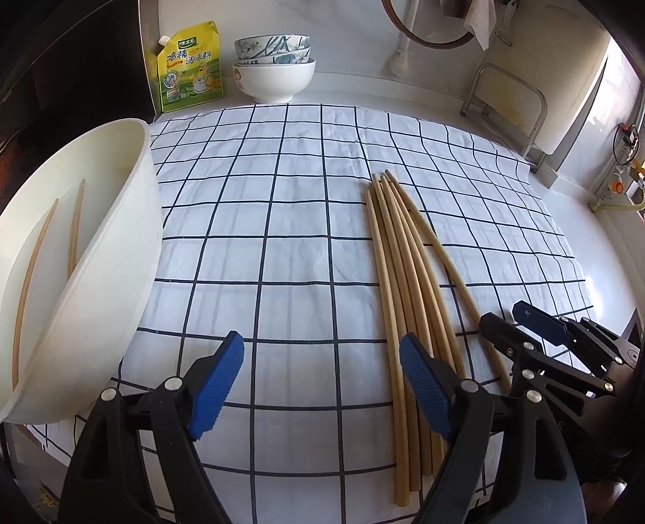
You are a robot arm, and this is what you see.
As far as I can tell, point (435, 83) is 38.2 centimeters from the camera.
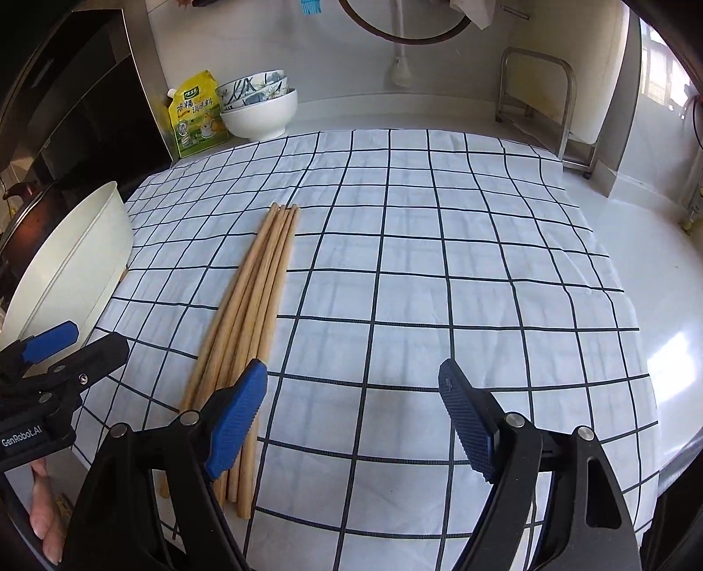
As far as I can tell, point (160, 241) is 24.4 centimeters from the camera.
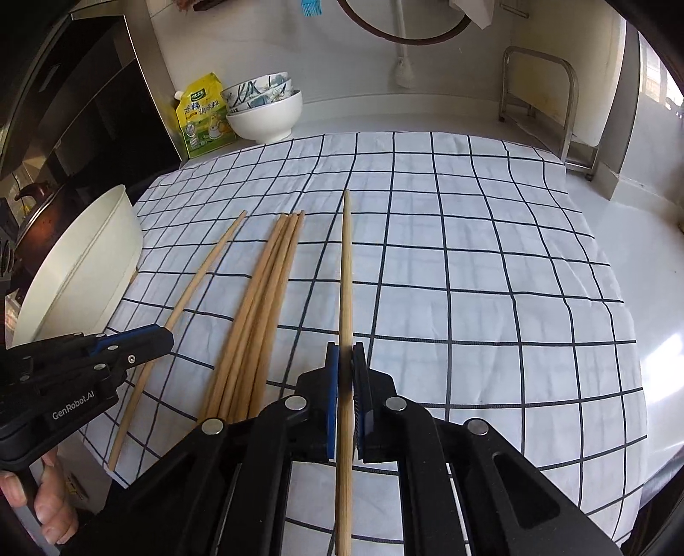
As far as I can tell, point (435, 397) is 12.8 centimeters from the camera.
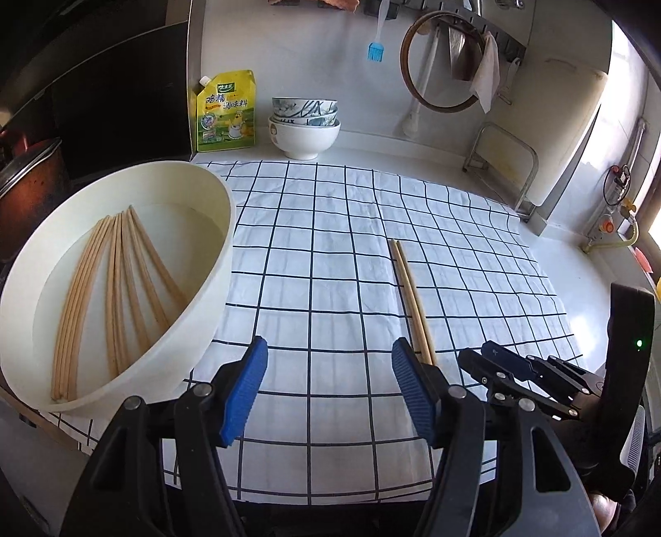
As far as I can tell, point (328, 72) is 39.2 centimeters from the camera.
